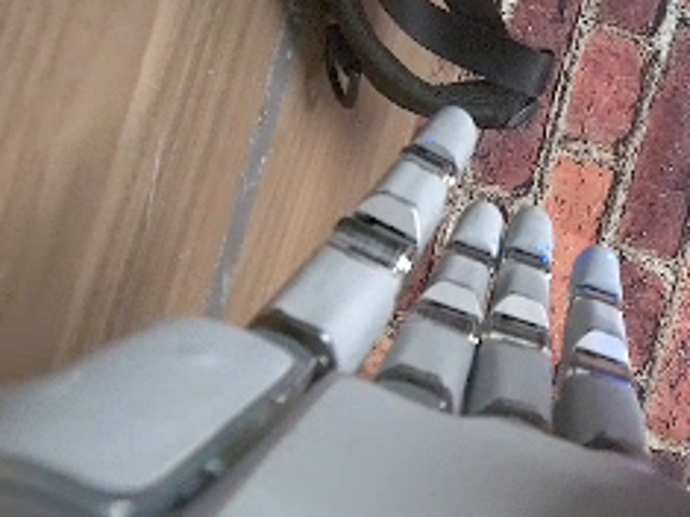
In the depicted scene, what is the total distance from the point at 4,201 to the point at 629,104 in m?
0.460

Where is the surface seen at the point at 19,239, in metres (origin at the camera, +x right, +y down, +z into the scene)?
(-0.081, -0.005, 0.218)

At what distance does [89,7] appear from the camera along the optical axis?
213 millimetres

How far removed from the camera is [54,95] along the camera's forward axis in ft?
0.695

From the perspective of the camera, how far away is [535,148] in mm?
549

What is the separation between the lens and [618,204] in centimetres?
52.8

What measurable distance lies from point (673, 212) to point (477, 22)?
0.264 metres

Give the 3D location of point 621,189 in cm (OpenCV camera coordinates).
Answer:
(23.4, -5.7, 52.7)

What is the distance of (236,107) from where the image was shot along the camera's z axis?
11.68 inches

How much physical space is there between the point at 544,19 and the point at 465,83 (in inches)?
8.48

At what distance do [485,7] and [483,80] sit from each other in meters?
0.038

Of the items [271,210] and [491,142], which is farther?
[491,142]

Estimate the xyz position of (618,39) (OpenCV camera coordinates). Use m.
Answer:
(0.228, -0.175, 0.519)

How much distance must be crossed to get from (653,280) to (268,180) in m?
0.348

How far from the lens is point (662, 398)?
52.4 cm

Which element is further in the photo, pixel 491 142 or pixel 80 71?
pixel 491 142

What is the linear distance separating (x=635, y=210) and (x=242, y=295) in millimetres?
341

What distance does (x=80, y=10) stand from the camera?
211 mm

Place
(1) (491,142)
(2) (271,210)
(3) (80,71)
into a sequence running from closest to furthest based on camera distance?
(3) (80,71) < (2) (271,210) < (1) (491,142)

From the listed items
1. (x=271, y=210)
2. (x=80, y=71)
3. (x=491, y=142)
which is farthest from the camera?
(x=491, y=142)

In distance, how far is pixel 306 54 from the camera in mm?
341

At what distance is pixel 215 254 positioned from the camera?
31.9 cm
